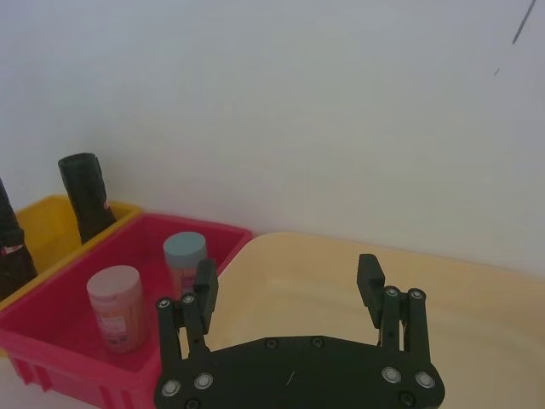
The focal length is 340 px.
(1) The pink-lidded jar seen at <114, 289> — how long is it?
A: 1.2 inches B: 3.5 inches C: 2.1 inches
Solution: B
